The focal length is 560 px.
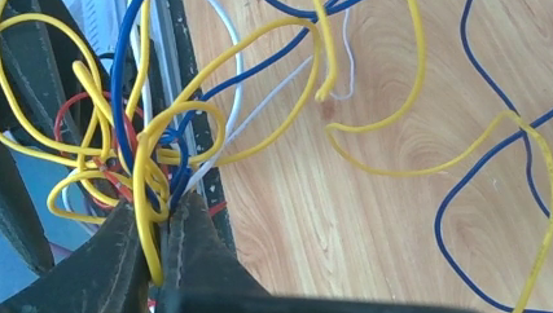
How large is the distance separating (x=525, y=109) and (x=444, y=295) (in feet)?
0.373

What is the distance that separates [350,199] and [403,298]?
2.81 inches

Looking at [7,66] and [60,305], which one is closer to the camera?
[60,305]

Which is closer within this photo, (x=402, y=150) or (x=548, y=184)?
(x=548, y=184)

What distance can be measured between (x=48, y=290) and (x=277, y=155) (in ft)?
1.194

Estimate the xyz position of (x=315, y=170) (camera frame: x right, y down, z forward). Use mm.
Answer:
(26, 10, 414)

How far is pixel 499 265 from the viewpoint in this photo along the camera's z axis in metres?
0.327

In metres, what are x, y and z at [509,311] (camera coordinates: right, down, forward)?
(0.119, 0.081, 0.319)

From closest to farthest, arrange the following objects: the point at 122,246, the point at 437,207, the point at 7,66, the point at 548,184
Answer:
the point at 122,246 < the point at 7,66 < the point at 548,184 < the point at 437,207

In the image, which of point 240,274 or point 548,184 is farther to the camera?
point 548,184

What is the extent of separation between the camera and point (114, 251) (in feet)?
0.315

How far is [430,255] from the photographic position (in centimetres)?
35.2

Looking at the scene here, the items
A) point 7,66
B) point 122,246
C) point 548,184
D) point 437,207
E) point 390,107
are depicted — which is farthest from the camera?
point 390,107

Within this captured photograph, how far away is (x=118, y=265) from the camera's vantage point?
0.089 metres

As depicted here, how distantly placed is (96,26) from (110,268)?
0.619m

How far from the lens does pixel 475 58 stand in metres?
0.354

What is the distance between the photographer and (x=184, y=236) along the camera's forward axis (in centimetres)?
10.5

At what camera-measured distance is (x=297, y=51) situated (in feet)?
1.457

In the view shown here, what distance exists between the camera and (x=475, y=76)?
0.352 meters

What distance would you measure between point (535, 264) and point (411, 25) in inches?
6.48

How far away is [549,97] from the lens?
1.067 feet

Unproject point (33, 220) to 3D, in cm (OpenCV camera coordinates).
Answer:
(-8.1, 2.2, 17.5)

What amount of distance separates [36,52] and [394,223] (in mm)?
263
